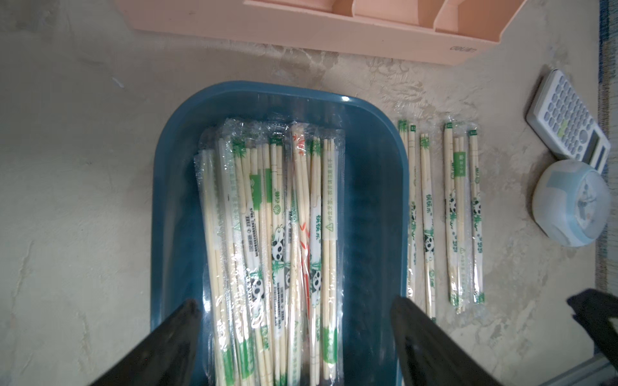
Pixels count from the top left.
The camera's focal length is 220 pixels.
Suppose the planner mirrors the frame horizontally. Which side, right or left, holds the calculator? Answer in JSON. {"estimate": "left"}
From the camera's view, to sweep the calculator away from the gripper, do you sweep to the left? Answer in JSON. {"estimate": "no"}
